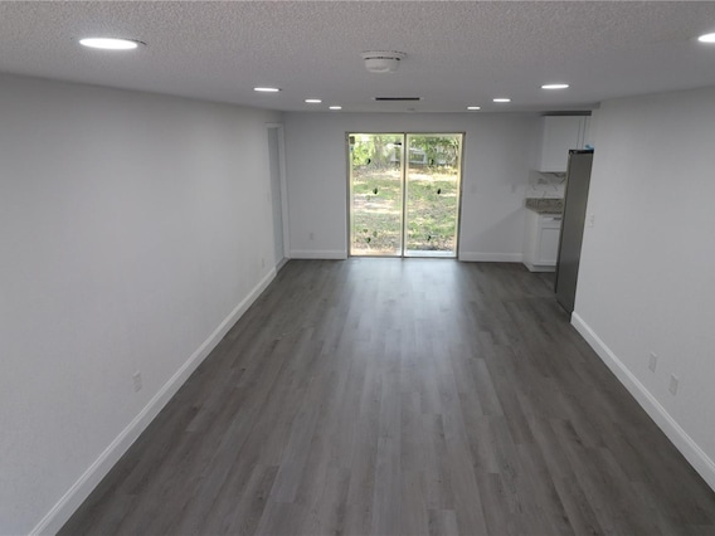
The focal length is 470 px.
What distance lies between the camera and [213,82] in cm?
240

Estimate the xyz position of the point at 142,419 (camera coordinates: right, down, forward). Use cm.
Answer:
(-149, 105, 329)

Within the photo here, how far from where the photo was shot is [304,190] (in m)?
7.51

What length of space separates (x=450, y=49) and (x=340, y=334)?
12.3ft

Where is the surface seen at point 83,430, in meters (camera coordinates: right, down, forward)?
(-1.54, 0.92, 2.67)

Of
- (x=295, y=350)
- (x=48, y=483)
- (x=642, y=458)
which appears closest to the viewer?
(x=48, y=483)

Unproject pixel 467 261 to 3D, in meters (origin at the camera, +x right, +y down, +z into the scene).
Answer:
(1.78, -0.11, 7.61)

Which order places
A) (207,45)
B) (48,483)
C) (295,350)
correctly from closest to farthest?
(207,45) → (48,483) → (295,350)

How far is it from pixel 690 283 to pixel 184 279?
3660mm

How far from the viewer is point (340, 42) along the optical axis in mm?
1309

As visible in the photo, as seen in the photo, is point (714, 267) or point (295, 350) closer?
point (714, 267)

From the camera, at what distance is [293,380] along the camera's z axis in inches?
157

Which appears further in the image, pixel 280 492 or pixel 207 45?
pixel 280 492

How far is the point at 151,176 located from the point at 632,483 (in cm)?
367

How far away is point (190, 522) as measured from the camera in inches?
99.4

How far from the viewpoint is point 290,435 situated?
3251mm

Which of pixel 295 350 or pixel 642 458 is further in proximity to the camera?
pixel 295 350

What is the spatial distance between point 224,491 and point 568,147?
20.4 ft

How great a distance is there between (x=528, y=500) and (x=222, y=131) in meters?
4.05

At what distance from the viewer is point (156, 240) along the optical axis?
341 cm

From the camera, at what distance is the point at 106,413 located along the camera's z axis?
9.45ft

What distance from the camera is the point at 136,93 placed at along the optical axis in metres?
3.14

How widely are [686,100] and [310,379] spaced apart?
3.41m
